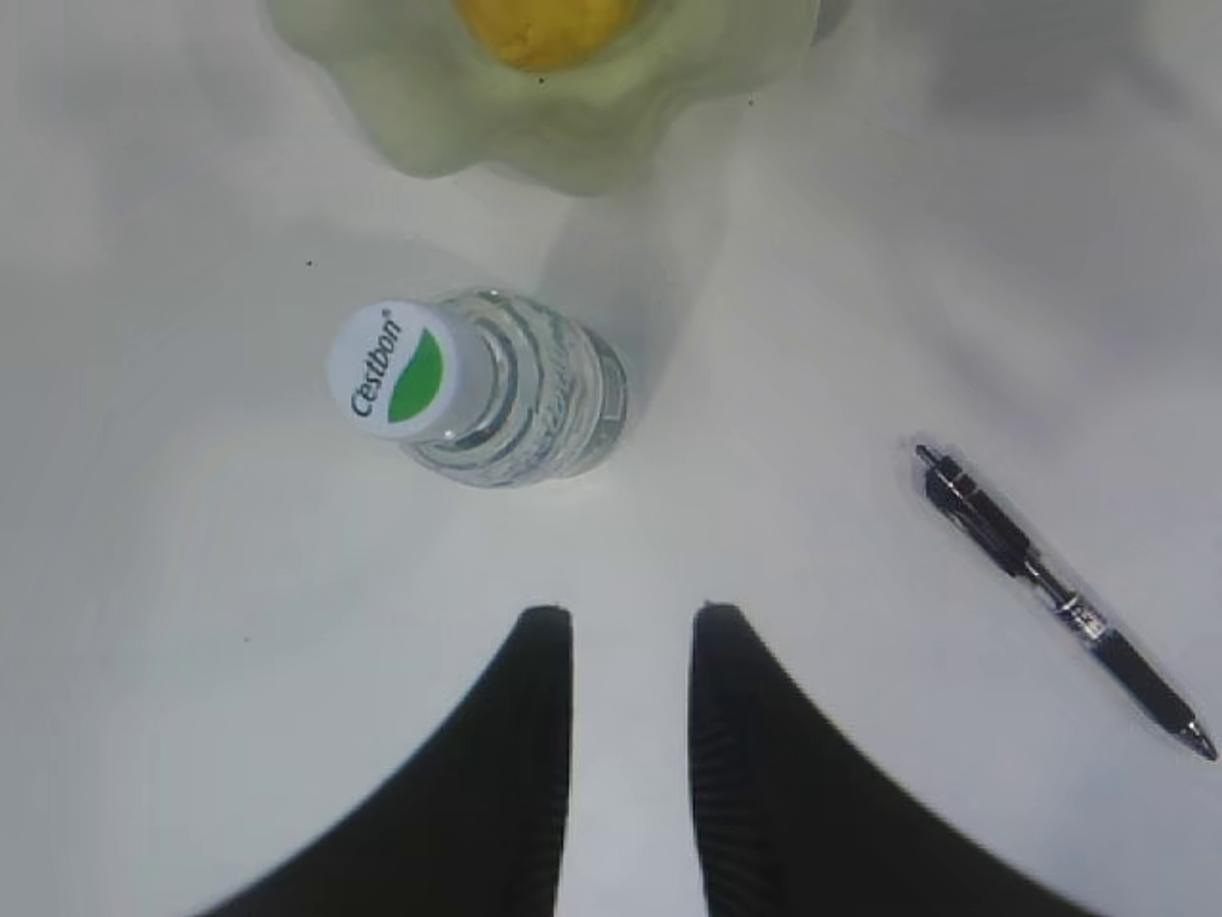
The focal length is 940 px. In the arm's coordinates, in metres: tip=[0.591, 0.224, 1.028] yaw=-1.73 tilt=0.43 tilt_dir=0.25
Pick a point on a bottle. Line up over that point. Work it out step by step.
Bottle: pixel (493, 390)
Going straight down, the gripper lands at: (734, 528)
Gap right in the picture ~ -0.048 m
Gap up in the picture ~ 0.043 m
Picture right, in the arm's axes = (cos(yaw), sin(yaw)) = (cos(-1.73), sin(-1.73)) = (-0.159, -0.987)
Picture up, in the arm's axes = (-sin(yaw), cos(yaw)) = (0.987, -0.159)
Move = gap right * picture right + gap up * picture up = -0.048 * (-0.159, -0.987) + 0.043 * (0.987, -0.159) = (0.050, 0.041) m
Goal = tip + move = (0.591, 0.224) + (0.050, 0.041) = (0.641, 0.265) m
Length of the move = sqrt(0.050**2 + 0.041**2) = 0.065 m
Lined up before moving (within 0.02 m)? 0.065 >= 0.02, so no
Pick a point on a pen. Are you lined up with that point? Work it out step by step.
Pen: pixel (951, 491)
Going straight down, the gripper lands at: (734, 528)
Gap right in the picture ~ 0.080 m
Gap up in the picture ~ 0.016 m
Picture right, in the arm's axes = (cos(yaw), sin(yaw)) = (cos(-1.73), sin(-1.73)) = (-0.159, -0.987)
Picture up, in the arm's axes = (-sin(yaw), cos(yaw)) = (0.987, -0.159)
Move = gap right * picture right + gap up * picture up = 0.080 * (-0.159, -0.987) + 0.016 * (0.987, -0.159) = (0.003, -0.082) m
Goal = tip + move = (0.591, 0.224) + (0.003, -0.082) = (0.594, 0.142) m
Length of the move = sqrt(0.003**2 + (-0.082)**2) = 0.082 m
Lined up (within 0.02 m)? 0.082 >= 0.02, so no
